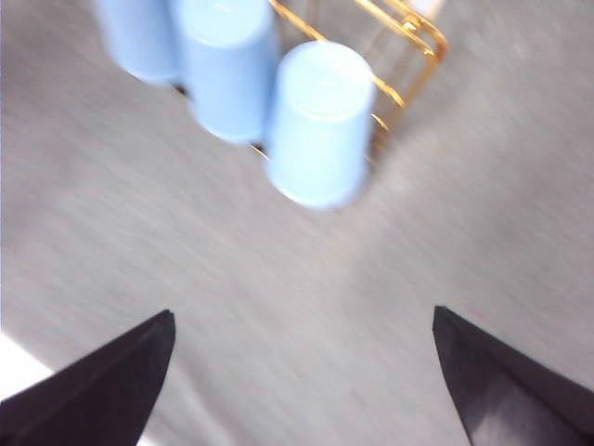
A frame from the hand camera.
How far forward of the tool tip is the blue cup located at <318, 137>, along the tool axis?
16.1 cm more.
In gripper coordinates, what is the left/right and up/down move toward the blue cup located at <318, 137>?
It's 0.8 cm to the right and 2.7 cm up in the gripper's frame.
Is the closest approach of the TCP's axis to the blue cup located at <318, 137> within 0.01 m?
No.
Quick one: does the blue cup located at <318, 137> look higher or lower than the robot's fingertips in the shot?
The blue cup located at <318, 137> is higher in the shot.
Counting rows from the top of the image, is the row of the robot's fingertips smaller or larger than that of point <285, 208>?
The row number is larger for the robot's fingertips.
